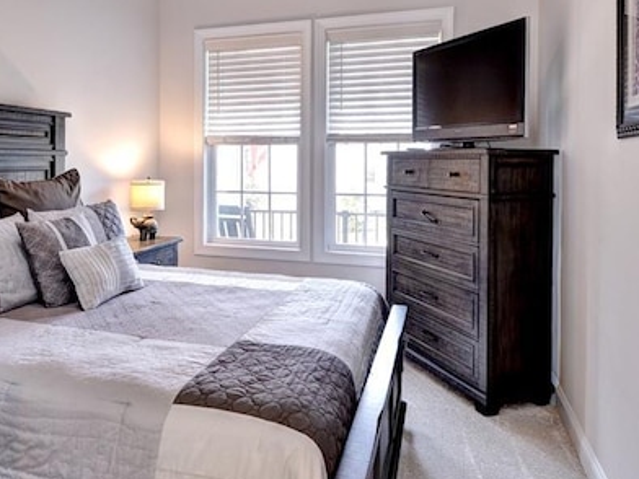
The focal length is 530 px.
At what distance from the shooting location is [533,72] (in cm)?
363

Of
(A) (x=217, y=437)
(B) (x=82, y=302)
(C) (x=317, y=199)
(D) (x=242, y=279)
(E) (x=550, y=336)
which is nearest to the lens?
(A) (x=217, y=437)

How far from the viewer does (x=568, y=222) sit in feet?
9.46

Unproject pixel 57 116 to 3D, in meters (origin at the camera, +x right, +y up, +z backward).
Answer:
(-1.62, 0.76, -3.08)

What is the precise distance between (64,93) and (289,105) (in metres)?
1.69

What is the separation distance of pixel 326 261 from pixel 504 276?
1.55m

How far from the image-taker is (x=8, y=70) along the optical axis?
9.15ft

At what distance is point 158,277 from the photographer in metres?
2.61

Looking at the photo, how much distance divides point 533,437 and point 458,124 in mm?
1738

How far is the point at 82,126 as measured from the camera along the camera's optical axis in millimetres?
3422

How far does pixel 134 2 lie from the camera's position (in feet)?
12.8

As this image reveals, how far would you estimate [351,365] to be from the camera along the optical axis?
1714mm

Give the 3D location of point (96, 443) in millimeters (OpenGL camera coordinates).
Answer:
(-557, -507, -1314)

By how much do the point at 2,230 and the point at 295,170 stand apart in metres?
2.48

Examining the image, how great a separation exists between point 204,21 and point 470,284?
9.72ft

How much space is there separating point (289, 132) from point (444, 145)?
1.24 m

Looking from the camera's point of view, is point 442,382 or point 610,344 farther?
point 442,382

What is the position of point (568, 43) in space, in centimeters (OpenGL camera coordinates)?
(129, 104, -282)

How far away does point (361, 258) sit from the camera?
4096 millimetres

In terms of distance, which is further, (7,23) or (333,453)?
(7,23)

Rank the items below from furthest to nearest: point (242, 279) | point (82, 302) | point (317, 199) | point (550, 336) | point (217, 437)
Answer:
point (317, 199), point (550, 336), point (242, 279), point (82, 302), point (217, 437)

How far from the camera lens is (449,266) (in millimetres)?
3103

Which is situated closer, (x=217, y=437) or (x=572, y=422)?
(x=217, y=437)
